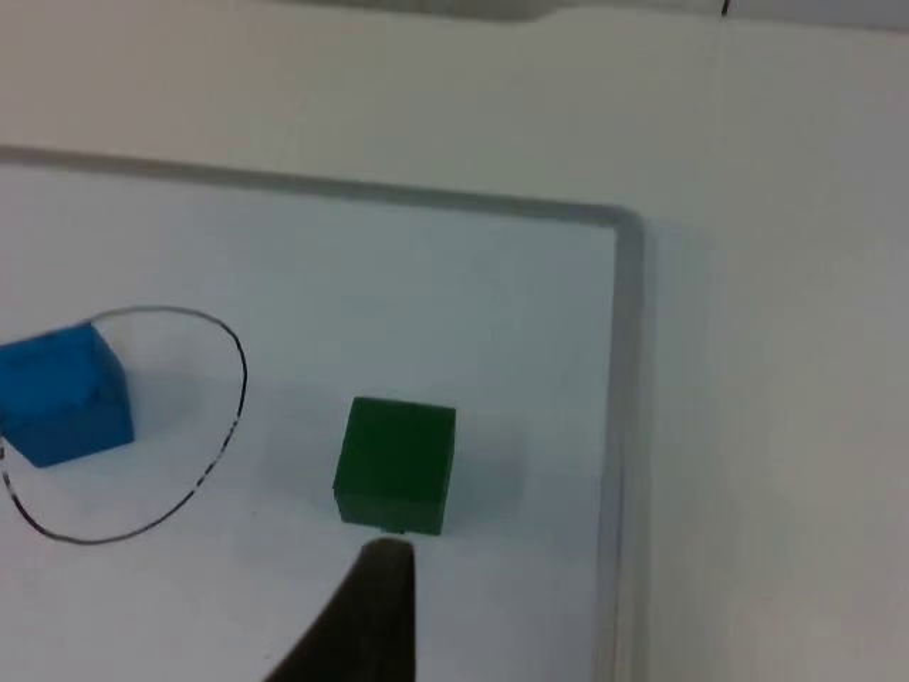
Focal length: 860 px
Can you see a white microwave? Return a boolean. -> False
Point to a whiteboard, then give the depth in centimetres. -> column 426, row 284, 49.5 centimeters
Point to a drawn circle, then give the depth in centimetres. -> column 235, row 354, 47.1 centimeters
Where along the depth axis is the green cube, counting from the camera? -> I'd say 38.1 centimeters.
